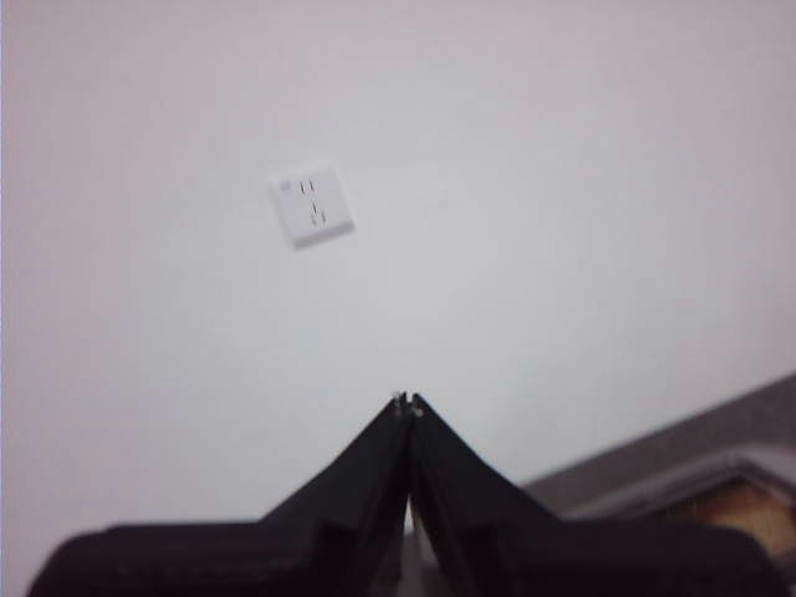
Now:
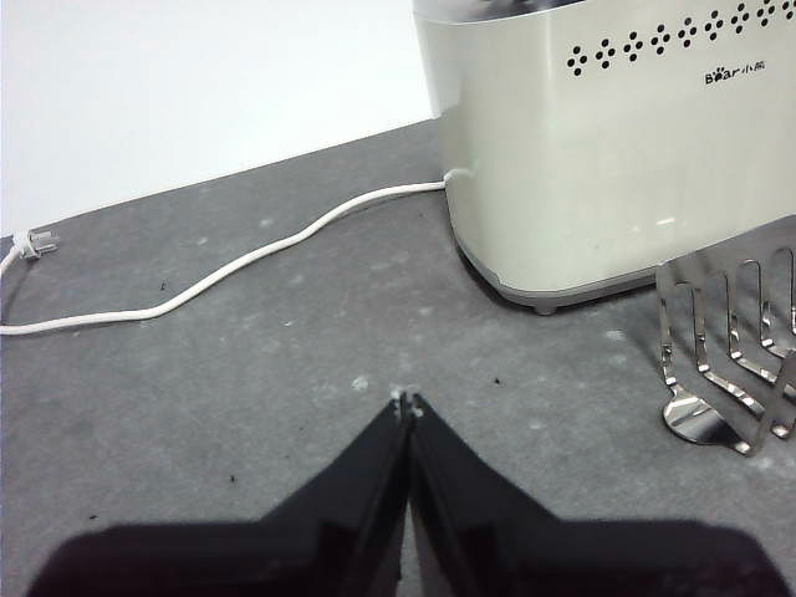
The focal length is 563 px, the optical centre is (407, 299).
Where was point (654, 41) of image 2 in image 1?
out of view
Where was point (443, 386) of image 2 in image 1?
out of view
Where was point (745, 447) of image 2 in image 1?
out of view
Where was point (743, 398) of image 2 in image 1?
out of view
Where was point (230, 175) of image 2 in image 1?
hidden
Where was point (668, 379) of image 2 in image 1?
out of view
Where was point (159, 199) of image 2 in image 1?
out of view
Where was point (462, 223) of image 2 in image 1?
out of view
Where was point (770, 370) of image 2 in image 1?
out of view
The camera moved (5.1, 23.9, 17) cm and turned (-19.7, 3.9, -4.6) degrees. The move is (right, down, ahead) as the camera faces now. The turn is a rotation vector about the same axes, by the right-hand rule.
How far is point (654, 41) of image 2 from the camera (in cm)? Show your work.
Same point in image 1: out of view, so can't triangulate
Depth by eye ≈ 25.5 cm
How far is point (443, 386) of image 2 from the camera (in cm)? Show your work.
Same point in image 1: out of view, so can't triangulate
Depth by eye ≈ 31.1 cm
